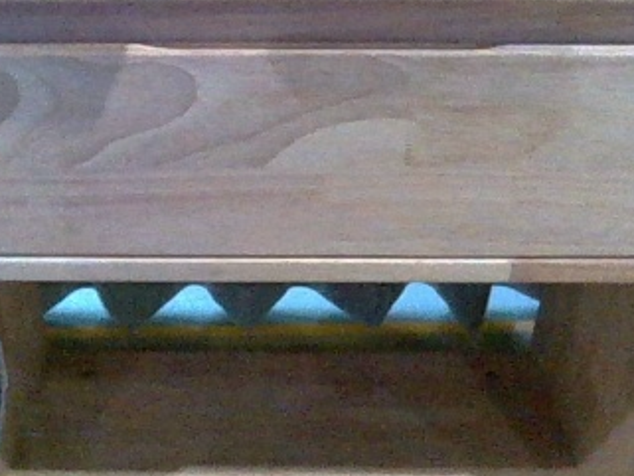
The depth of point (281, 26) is sixteen inches.
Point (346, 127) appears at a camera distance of seventeen inches.
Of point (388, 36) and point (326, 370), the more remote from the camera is point (326, 370).
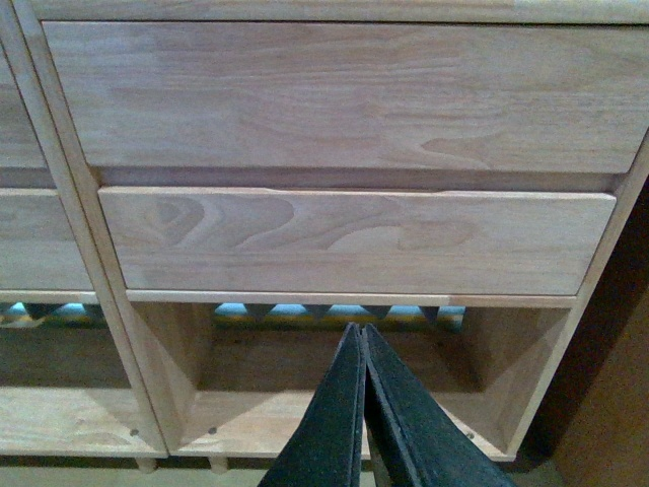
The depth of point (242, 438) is twenty-nine inches.
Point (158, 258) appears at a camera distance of nineteen inches.
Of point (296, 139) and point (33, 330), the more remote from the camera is point (33, 330).
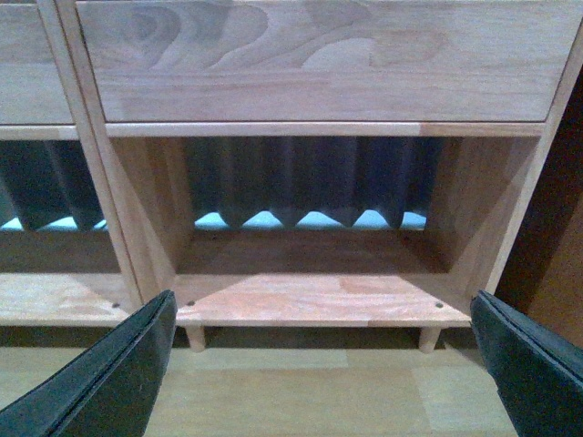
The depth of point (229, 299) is twenty-six inches.
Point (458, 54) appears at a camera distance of fourteen inches.
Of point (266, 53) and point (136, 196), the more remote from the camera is point (136, 196).
